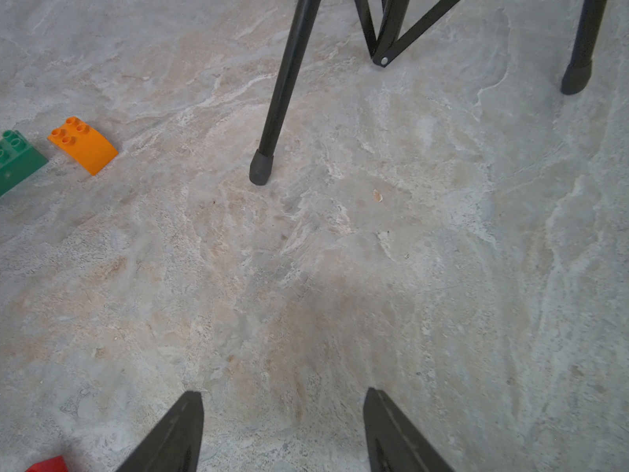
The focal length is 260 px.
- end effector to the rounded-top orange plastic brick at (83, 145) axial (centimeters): 19.3
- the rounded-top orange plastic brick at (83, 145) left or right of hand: left
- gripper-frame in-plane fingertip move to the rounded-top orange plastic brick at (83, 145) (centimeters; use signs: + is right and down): -18.4, -5.9
